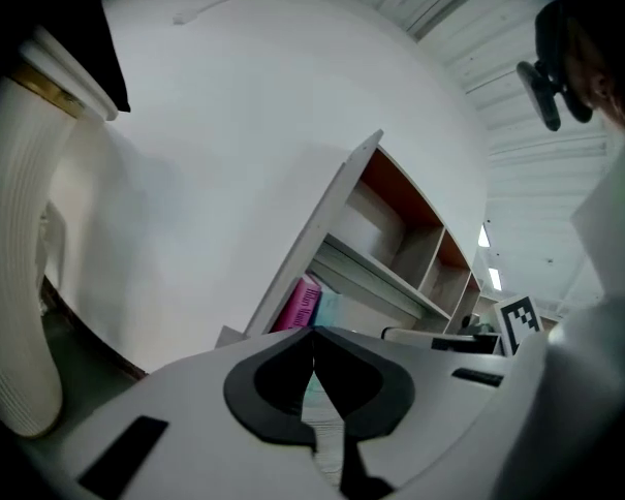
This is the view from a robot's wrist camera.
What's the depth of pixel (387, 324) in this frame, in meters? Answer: 0.518 m
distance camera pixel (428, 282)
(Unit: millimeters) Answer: 562 mm
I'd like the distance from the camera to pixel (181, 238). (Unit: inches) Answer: 12.2 in
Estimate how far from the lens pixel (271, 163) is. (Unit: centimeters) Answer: 35.2 cm
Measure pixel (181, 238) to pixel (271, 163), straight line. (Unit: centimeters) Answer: 28.6 cm
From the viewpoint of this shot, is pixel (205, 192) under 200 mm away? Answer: no
